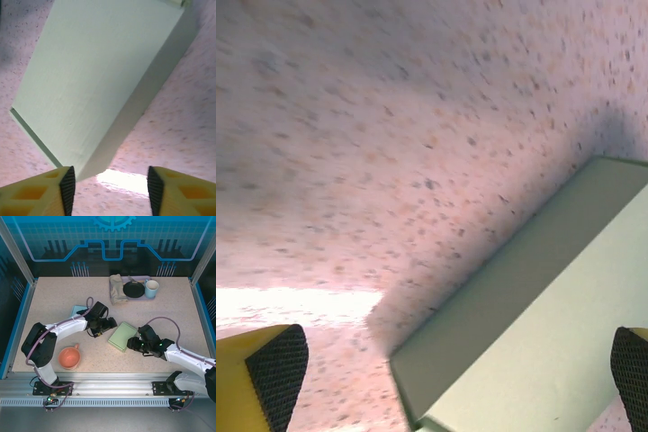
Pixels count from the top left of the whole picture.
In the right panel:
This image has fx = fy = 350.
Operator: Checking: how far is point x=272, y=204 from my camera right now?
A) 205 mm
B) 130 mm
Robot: B
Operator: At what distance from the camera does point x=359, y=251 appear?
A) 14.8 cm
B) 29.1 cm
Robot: A
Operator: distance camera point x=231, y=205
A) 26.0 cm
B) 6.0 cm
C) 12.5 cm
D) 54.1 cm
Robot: C
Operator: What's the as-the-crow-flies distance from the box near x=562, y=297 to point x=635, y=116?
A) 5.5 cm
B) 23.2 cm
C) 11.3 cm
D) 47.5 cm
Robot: C
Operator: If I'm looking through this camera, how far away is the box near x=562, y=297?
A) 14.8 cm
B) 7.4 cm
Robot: A
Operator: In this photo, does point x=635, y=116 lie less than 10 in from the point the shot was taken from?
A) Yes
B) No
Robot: A
